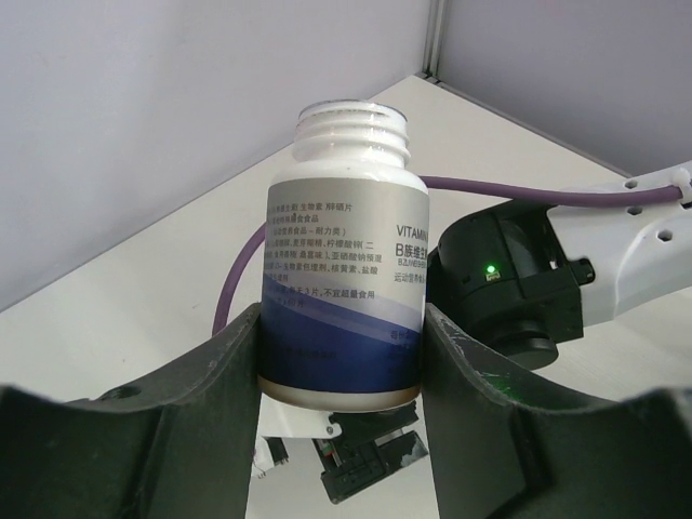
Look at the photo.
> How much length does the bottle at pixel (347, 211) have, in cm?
8.5
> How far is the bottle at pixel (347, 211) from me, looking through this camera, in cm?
11.1
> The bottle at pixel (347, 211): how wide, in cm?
4.6
